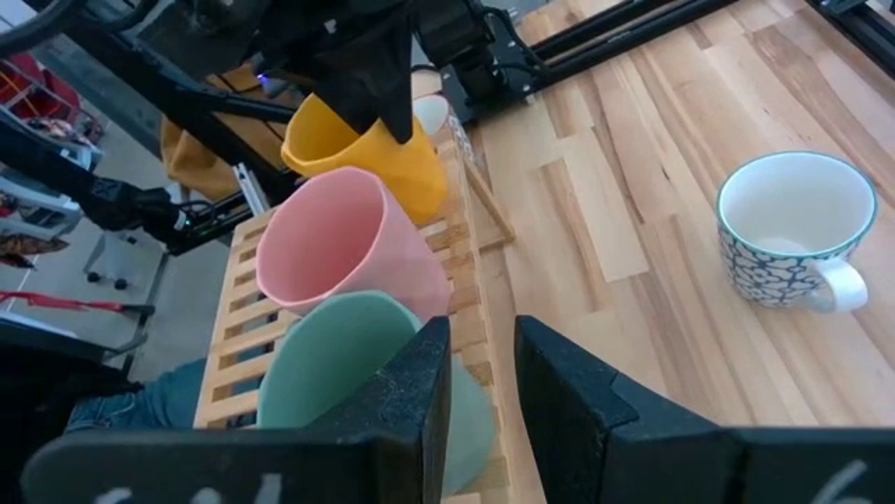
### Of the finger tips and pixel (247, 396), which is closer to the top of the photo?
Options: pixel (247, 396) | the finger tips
the finger tips

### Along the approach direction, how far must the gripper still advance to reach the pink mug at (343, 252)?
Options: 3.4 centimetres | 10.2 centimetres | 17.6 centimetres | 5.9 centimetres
17.6 centimetres

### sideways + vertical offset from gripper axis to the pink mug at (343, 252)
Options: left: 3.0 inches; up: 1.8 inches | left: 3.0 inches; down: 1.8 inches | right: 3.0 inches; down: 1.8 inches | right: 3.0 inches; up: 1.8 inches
left: 3.0 inches; down: 1.8 inches

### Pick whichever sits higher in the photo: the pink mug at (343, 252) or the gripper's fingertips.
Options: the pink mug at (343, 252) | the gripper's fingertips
the pink mug at (343, 252)

